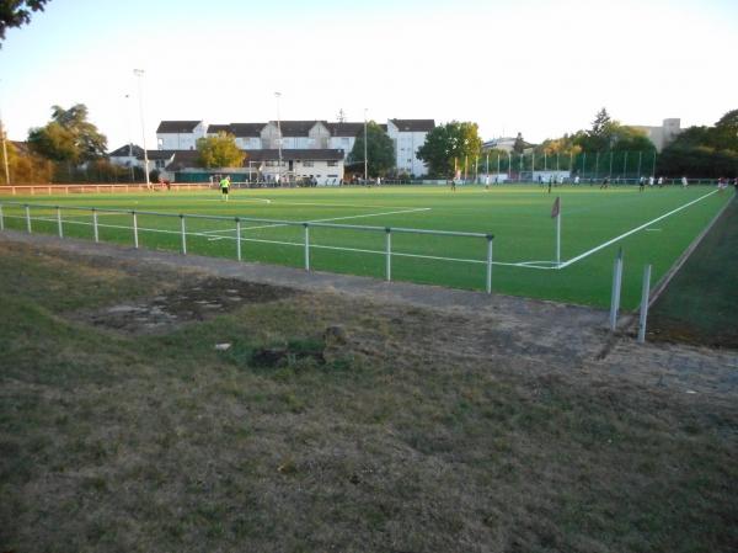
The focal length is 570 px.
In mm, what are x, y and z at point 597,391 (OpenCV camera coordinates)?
(2082, 1044, 5246)

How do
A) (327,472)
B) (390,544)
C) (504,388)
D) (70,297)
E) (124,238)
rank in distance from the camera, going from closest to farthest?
(390,544)
(327,472)
(504,388)
(70,297)
(124,238)

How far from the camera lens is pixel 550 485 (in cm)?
368

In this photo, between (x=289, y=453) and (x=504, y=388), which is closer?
(x=289, y=453)

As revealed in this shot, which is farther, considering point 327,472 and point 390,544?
point 327,472

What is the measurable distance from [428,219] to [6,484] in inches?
845

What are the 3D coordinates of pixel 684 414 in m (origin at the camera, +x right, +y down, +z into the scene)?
(2.63, 1.15, 4.79)

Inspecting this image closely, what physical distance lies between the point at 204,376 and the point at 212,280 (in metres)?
5.22

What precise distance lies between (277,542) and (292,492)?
49 cm

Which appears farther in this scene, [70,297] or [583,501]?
[70,297]

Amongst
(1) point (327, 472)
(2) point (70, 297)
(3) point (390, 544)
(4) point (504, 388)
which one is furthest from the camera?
(2) point (70, 297)

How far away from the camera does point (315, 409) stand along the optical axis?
483 centimetres

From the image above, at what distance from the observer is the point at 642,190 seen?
59.7m

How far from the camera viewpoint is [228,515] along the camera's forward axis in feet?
10.9

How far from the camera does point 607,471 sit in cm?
389

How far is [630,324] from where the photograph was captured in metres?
7.52

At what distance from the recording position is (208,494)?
3.54 meters

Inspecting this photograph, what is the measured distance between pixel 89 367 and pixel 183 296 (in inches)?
137

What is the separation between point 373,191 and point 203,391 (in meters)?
58.5

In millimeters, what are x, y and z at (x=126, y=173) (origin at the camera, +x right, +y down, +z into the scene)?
(-33196, -14119, 78562)

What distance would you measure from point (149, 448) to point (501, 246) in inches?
513

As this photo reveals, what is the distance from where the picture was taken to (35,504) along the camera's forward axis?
3.41 m

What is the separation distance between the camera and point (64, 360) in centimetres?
593
